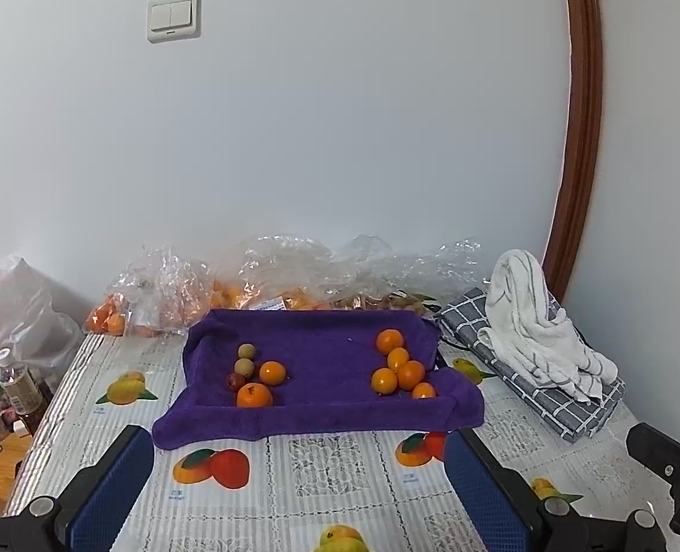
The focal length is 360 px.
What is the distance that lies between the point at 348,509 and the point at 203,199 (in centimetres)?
52.4

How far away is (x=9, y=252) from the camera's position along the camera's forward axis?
0.52 metres

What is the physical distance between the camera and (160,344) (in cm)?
49.6

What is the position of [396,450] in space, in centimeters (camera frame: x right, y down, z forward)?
(6.7, 19.4, 37.1)

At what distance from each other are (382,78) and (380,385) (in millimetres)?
491

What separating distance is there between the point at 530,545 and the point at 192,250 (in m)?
0.65

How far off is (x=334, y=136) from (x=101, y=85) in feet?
1.37

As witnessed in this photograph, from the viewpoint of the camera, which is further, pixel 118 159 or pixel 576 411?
pixel 118 159

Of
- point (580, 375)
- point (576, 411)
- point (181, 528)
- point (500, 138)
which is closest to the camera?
point (181, 528)

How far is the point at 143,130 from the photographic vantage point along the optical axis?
0.51 meters

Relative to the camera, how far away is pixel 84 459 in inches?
11.45

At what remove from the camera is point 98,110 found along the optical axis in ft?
1.56

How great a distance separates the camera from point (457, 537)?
26.9 centimetres

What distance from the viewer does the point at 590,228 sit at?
658 millimetres

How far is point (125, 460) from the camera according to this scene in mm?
76

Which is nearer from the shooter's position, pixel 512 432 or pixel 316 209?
pixel 512 432

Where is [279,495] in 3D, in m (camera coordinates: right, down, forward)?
(-0.055, 0.213, 0.304)

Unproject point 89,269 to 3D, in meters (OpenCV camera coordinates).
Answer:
(-0.485, -0.029, 0.588)

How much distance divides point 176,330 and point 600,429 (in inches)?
26.37

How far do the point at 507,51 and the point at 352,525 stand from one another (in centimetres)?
79.8

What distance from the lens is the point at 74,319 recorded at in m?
0.62

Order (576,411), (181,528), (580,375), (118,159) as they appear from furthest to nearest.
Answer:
(118,159), (580,375), (576,411), (181,528)
